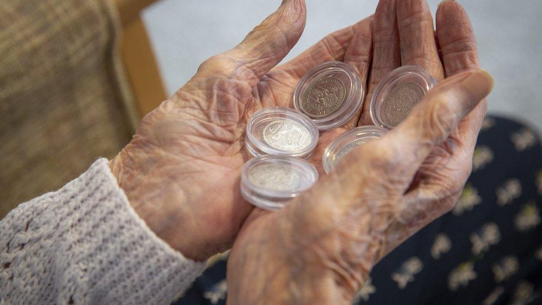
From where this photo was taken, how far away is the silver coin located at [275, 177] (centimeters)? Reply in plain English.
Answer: Maybe 34.7 cm.
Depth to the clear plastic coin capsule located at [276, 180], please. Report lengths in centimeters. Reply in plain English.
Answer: It's 34.7 cm away.
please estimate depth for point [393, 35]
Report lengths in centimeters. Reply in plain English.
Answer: The depth is 37.5 cm.
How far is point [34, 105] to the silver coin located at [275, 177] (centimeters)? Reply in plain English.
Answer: Best guess: 15.7 cm.
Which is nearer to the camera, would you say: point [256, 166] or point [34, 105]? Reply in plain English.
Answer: It looks like point [256, 166] is nearer.
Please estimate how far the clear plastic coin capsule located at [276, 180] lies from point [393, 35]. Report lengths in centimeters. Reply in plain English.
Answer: That's roughly 9.1 cm.
